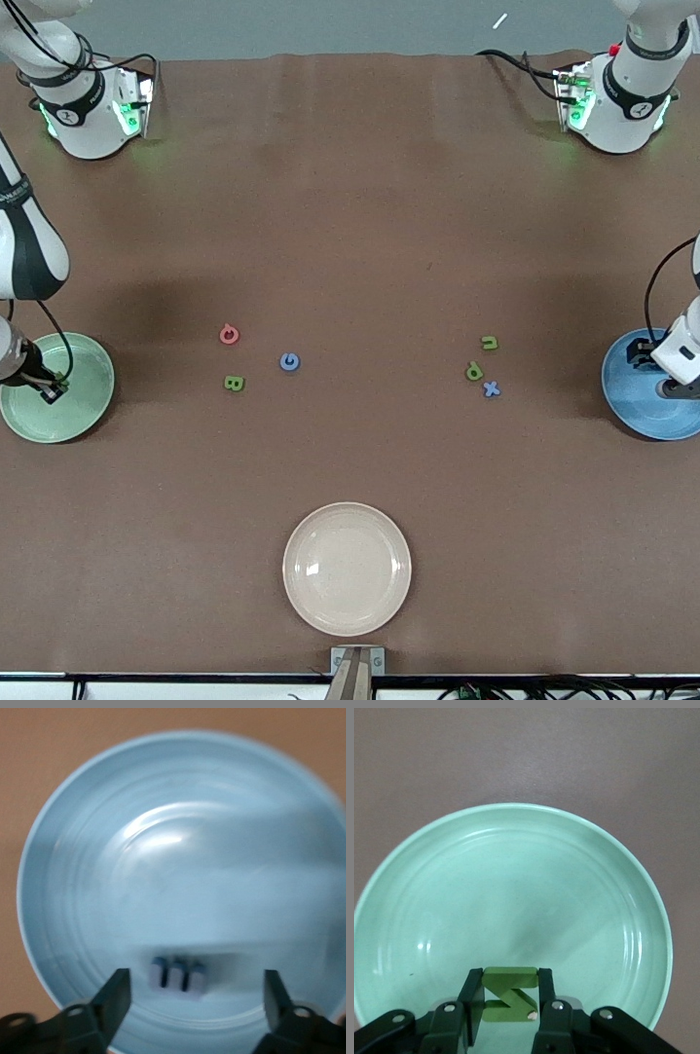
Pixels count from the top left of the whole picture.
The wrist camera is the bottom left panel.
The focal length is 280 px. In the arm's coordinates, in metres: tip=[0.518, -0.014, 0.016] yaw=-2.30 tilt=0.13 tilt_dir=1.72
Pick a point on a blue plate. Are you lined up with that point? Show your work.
Blue plate: pixel (75, 852)
Spot straight below the gripper: (199, 977)
Offset right in the image ≈ -0.075 m
Offset up in the image ≈ 0.081 m
Image right, in the arm's axes = (cos(yaw), sin(yaw)) = (cos(-2.30), sin(-2.30)) = (-0.666, -0.746)
Image up, in the arm's axes = (-sin(yaw), cos(yaw)) = (0.746, -0.666)
Move = offset right × image right + offset up × image up = -0.075 × (-0.666, -0.746) + 0.081 × (0.746, -0.666) = (0.110, 0.002) m
Target = tip + move = (0.518, -0.014) + (0.110, 0.002) = (0.628, -0.012) m
Length of the move = √(0.110² + 0.002²) = 0.110 m
Lined up (within 0.02 m)? 0.110 ≥ 0.02, so no
